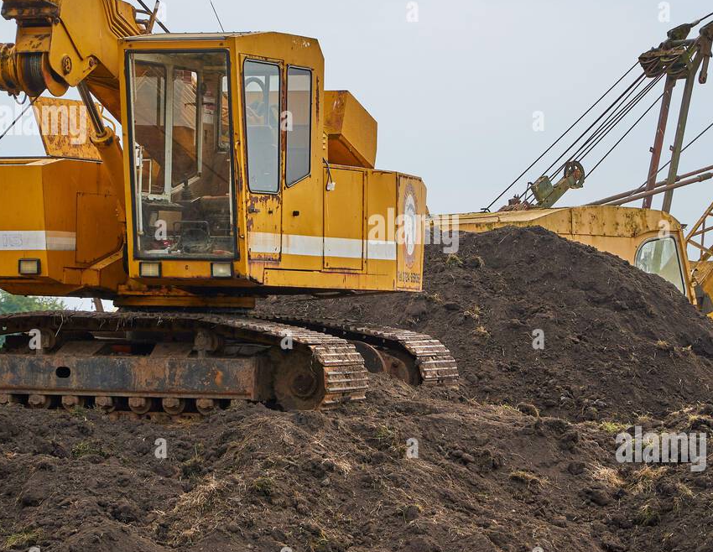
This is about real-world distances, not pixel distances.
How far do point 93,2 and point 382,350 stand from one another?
4476 millimetres

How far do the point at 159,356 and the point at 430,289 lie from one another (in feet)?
27.2

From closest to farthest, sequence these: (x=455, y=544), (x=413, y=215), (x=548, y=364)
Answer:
(x=455, y=544), (x=413, y=215), (x=548, y=364)

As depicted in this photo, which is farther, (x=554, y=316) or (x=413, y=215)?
(x=554, y=316)

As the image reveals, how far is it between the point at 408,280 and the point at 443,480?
2778 mm

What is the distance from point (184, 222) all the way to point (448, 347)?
7370 mm

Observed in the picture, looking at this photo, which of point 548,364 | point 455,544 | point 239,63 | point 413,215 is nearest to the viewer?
point 455,544

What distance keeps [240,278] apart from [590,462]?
11.8ft

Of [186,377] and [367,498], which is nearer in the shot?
[367,498]

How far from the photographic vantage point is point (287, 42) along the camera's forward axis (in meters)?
10.6

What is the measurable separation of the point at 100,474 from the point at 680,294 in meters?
13.6

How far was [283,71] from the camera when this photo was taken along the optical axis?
34.6 feet

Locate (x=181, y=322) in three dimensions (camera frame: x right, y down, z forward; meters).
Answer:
(-1.47, 0.39, 10.85)

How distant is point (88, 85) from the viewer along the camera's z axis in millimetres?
11099

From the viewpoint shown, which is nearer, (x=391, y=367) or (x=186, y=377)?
(x=186, y=377)

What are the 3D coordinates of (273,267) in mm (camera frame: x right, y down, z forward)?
(-678, -73, 10556)

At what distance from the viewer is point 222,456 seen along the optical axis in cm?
923

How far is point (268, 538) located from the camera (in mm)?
7958

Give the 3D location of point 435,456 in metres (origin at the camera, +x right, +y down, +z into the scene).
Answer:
(0.63, 1.43, 10.09)

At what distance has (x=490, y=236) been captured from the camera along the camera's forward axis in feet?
65.6

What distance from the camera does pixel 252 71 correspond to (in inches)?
409

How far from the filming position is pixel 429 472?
31.6 feet

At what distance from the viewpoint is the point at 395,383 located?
39.4 ft
